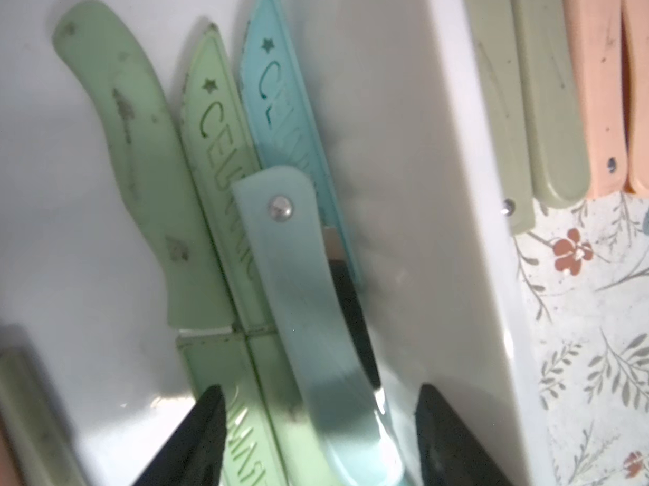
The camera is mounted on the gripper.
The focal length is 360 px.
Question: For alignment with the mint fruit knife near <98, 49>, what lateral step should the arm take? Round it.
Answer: Estimate: 2 inches left.

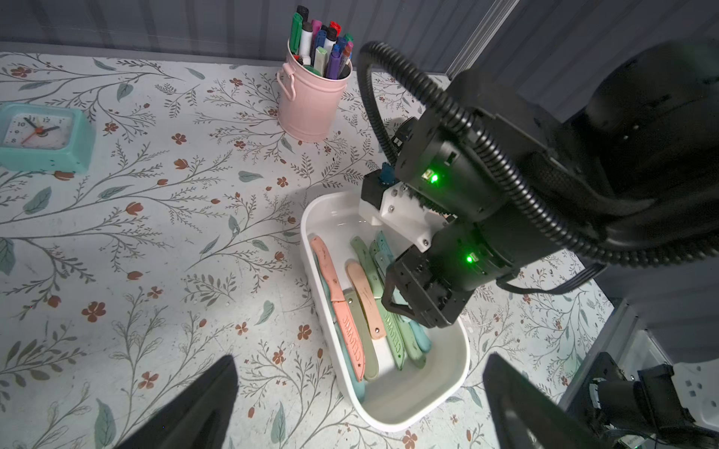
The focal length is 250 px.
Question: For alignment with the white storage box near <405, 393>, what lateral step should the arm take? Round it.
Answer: Estimate: 2 inches right.

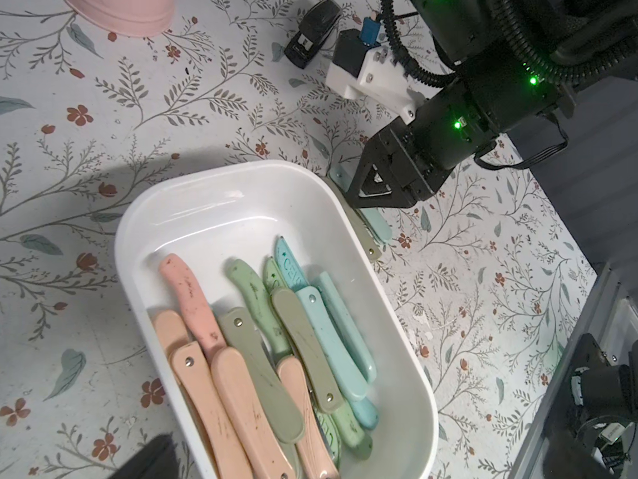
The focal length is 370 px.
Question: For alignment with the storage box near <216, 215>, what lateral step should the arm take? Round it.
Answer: Estimate: 5 inches left.

